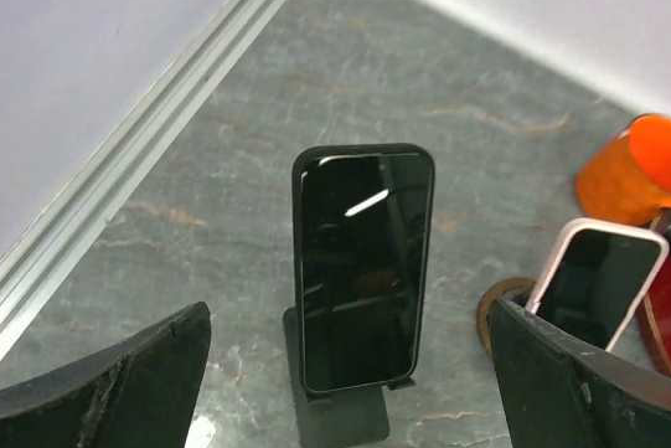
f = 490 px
For an observer way out past the black phone located at (362, 199) and the orange mug, facing the camera, which would be the background object, the black phone located at (362, 199) or the orange mug?
the black phone

If the photo were mistakenly rotated 180 degrees and then flipped top-to-bottom, which side of centre would the orange mug be on, right or left?
left

Were both items moved onto the same ray from the camera without changing their distances, which would be the occluder, the black phone located at (362, 199) or the orange mug?
the black phone

If a sheet slid horizontally across the camera's lens and covered the orange mug before the black phone located at (362, 199), which side did it come in from, left or right?
right

From the camera's viewpoint, would 'go right of the black phone located at (362, 199)' be a good hint for finding the pink-cased phone located at (574, 226)?
yes

